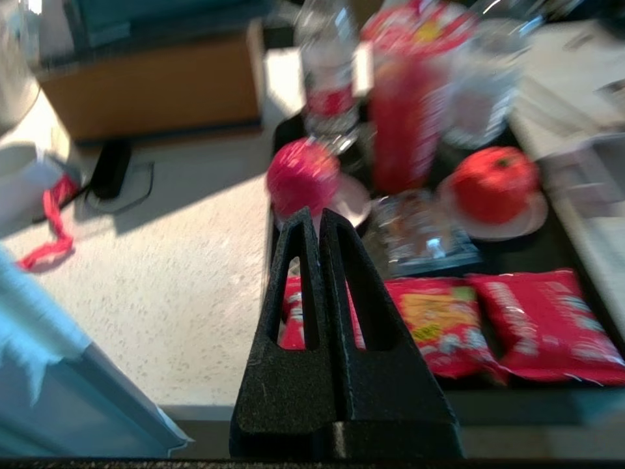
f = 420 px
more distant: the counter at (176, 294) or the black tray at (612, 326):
the counter
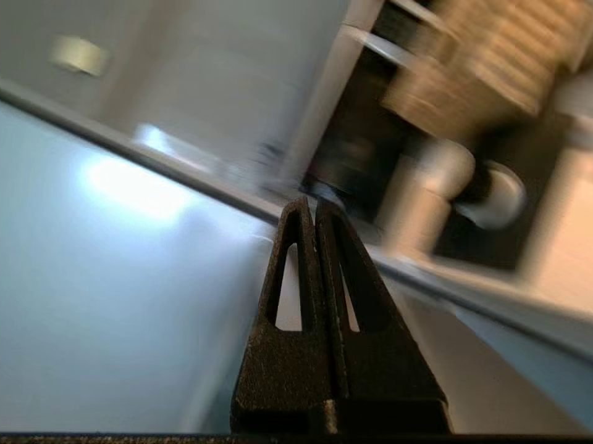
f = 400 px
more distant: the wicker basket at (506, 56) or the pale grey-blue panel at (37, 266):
the wicker basket
